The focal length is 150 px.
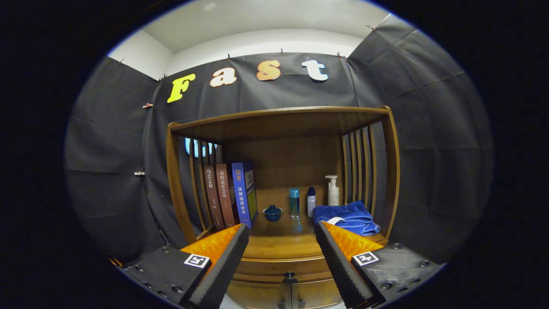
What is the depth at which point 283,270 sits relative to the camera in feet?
0.98

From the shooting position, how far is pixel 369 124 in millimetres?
437

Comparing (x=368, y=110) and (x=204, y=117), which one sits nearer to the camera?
(x=368, y=110)

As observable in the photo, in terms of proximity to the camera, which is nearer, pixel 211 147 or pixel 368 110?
pixel 368 110

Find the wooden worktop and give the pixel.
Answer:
(278,241)

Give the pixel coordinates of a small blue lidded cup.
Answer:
(272, 212)

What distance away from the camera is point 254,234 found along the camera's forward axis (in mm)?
483

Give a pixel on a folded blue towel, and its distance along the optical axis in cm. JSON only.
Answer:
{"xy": [348, 217], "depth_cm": 35.9}

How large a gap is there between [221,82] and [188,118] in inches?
14.94

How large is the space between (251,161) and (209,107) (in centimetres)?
60.4

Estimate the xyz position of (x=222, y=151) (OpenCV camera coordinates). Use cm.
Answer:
(-24.0, -2.0, 65.5)

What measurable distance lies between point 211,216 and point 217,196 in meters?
0.11

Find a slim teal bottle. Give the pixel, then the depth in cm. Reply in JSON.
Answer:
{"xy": [294, 202], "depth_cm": 55.5}

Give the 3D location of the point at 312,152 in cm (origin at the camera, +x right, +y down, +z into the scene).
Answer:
(16.8, -0.9, 65.1)

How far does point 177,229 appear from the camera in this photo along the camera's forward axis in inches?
37.01

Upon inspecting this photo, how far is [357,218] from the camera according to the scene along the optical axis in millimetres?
350

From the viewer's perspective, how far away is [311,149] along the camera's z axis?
2.140 feet

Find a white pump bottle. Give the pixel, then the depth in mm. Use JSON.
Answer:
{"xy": [333, 191], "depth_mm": 548}

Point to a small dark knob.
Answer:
[289, 278]

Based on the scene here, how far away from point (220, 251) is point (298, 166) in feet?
1.94

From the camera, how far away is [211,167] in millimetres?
478

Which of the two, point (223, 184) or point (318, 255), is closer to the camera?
point (318, 255)

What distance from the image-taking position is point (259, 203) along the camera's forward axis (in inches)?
25.83
